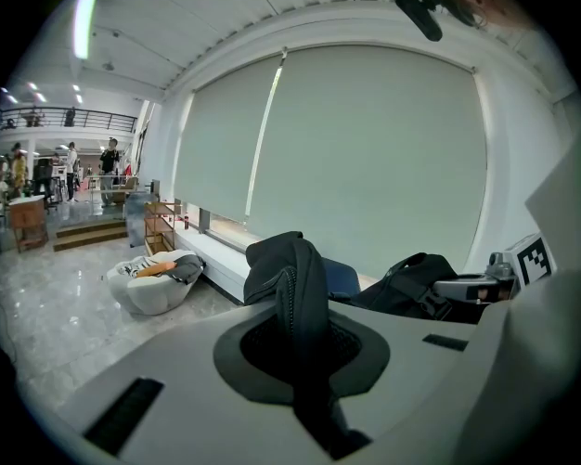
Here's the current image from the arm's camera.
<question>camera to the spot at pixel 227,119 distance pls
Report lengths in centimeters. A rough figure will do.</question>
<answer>119cm</answer>
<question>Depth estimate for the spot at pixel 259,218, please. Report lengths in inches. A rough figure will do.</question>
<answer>46in</answer>
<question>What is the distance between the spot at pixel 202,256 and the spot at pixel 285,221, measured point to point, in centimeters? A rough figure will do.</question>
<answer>98cm</answer>
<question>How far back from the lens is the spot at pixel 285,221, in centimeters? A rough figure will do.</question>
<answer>107cm</answer>
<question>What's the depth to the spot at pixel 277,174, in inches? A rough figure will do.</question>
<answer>41in</answer>
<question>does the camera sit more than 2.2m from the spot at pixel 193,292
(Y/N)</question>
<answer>N</answer>
